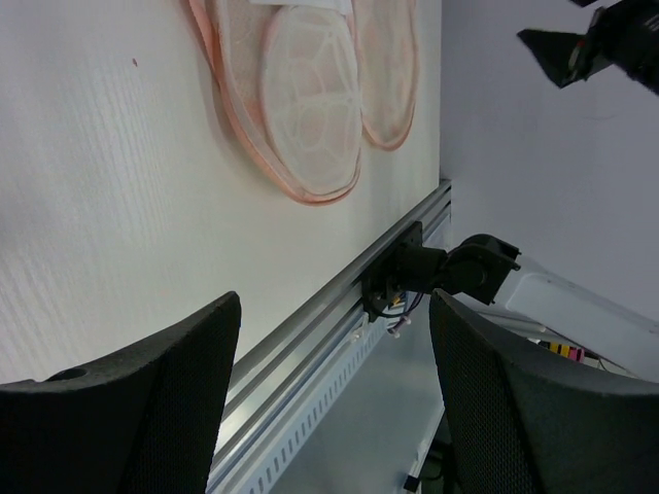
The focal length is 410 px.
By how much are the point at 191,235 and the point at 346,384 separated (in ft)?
0.99

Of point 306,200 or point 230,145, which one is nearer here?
point 230,145

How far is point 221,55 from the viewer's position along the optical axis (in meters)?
0.24

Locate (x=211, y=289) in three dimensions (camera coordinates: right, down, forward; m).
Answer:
(-0.083, 0.027, 0.271)

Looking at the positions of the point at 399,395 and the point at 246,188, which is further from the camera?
the point at 399,395

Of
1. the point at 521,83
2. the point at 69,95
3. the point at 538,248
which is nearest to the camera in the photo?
the point at 69,95

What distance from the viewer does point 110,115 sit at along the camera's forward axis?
0.644 feet

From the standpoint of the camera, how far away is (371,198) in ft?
1.57

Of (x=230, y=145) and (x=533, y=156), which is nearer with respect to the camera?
(x=230, y=145)

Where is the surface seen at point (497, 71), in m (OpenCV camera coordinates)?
(0.274, -0.299, 0.674)

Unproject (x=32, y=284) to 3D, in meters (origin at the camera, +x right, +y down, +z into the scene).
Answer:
(-0.133, 0.016, 0.176)

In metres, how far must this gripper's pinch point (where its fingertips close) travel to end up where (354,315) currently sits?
0.33

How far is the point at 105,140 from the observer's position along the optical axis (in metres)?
0.20

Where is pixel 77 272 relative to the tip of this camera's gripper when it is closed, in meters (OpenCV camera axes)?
(-0.122, -0.007, 0.043)

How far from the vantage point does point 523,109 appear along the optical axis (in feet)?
2.23

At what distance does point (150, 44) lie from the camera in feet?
0.69

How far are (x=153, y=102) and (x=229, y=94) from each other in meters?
0.04

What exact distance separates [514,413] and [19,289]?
19.5 cm

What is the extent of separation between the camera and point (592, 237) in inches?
28.00

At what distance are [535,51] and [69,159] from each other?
485mm

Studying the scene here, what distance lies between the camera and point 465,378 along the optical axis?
105mm

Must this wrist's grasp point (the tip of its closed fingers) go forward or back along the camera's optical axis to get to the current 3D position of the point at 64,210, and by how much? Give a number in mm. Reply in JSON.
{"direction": "forward", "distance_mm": 34}

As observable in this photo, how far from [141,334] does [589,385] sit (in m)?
0.22

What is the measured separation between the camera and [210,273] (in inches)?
10.55

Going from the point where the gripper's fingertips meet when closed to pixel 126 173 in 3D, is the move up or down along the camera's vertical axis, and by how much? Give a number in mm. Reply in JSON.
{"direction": "up", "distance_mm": 58}

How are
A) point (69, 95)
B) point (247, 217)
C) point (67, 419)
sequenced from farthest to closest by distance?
point (247, 217) → point (69, 95) → point (67, 419)

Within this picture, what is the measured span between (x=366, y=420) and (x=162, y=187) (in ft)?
1.48
